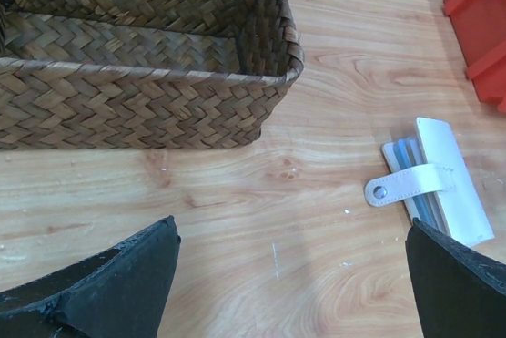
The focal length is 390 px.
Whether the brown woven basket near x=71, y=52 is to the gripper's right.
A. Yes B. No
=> B
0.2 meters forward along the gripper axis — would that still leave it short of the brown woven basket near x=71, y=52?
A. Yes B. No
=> B
